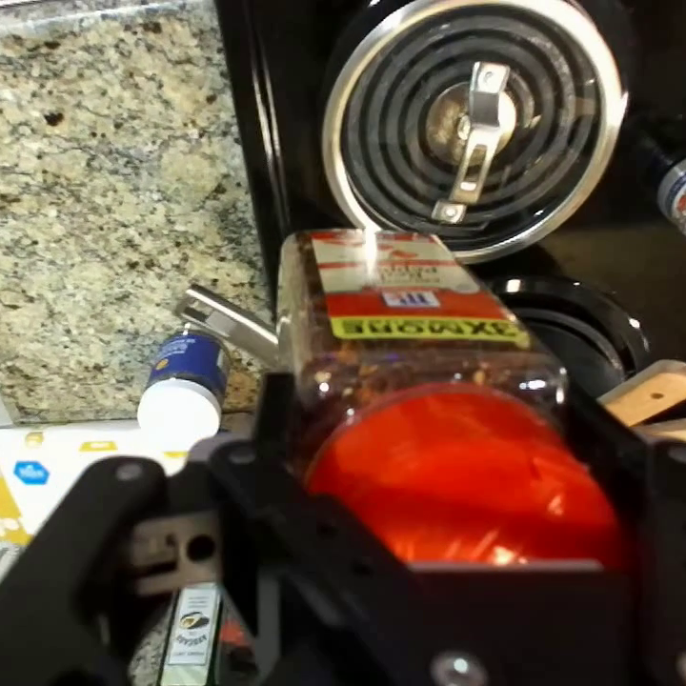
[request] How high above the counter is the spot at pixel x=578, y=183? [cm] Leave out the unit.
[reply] 6.6
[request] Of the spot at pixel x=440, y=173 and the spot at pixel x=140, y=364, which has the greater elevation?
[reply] spot at pixel x=440, y=173
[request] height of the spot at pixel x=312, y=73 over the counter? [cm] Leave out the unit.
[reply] 5.7
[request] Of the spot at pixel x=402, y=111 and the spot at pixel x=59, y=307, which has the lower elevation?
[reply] spot at pixel x=59, y=307
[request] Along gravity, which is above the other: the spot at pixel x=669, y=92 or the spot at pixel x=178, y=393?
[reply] spot at pixel x=178, y=393
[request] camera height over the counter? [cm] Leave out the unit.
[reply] 49.9
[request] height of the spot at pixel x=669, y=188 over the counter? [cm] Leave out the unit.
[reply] 6.2
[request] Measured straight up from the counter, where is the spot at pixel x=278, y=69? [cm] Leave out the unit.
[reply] 5.8
